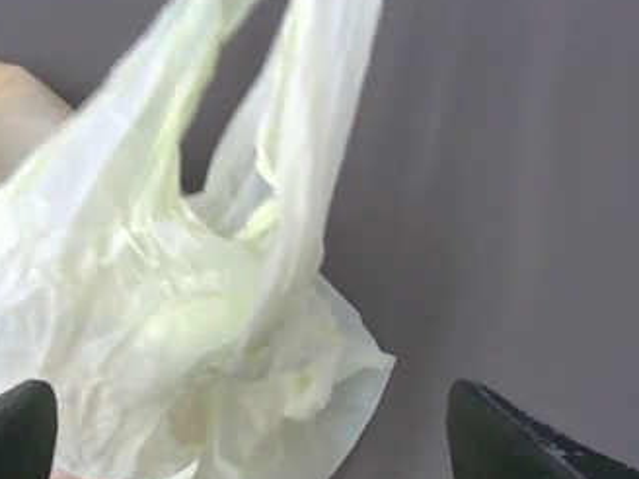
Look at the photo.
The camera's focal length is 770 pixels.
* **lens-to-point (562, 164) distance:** 36.3 cm
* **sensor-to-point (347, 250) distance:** 37.0 cm
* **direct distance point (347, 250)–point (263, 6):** 14.2 cm
